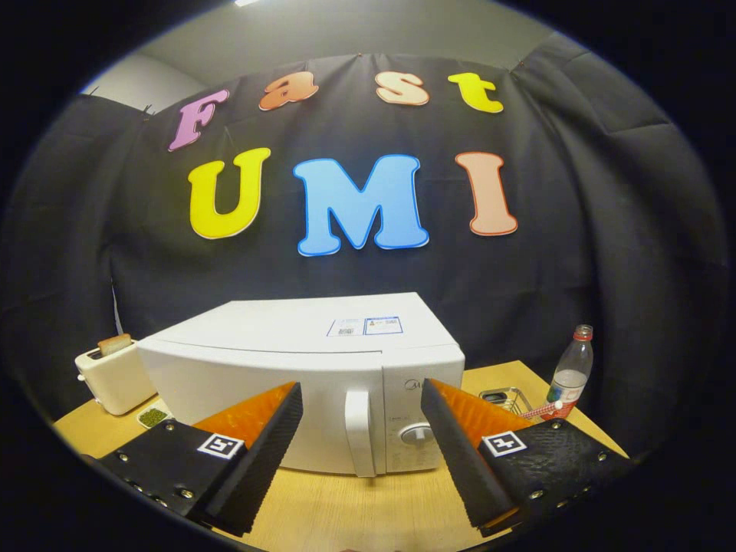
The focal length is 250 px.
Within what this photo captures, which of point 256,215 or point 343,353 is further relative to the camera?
point 256,215

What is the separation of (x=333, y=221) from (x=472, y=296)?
1.403ft

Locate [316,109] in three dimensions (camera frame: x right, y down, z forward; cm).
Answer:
(-16.1, -61.2, 61.6)

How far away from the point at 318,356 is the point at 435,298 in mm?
484

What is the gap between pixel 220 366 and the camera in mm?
184

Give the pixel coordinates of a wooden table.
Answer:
(358,510)

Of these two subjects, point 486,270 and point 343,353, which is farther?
point 486,270

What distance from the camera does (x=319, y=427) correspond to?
19.5cm

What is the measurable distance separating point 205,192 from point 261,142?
0.26 m

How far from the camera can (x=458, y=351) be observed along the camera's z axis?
18.3cm

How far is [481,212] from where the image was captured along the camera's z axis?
1.998 ft

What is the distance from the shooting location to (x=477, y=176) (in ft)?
1.98

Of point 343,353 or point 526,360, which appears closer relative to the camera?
point 343,353

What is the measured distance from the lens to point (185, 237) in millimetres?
636

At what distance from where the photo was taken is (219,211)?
64.5 cm

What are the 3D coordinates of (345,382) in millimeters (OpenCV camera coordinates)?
(-18, 95, 180)

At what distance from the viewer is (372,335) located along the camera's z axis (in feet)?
0.77

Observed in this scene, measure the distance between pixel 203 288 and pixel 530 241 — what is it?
0.97m
